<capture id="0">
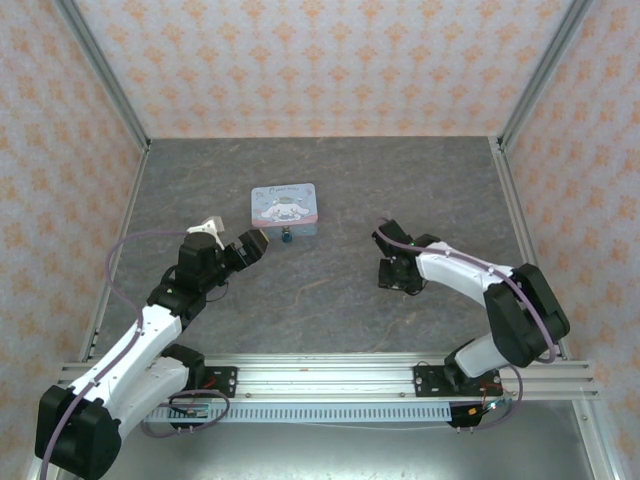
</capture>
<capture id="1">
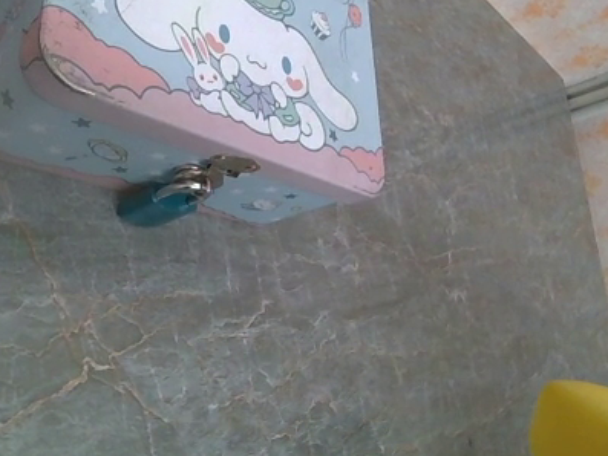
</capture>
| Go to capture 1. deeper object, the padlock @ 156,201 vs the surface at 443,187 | surface at 443,187 |
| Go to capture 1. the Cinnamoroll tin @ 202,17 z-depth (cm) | 22 |
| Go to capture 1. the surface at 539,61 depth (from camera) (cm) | 79 |
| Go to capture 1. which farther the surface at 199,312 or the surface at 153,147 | surface at 199,312 |
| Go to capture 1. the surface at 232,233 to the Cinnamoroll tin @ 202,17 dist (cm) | 12 |
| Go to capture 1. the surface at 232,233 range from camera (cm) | 31 |
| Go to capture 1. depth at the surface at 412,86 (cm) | 50 |
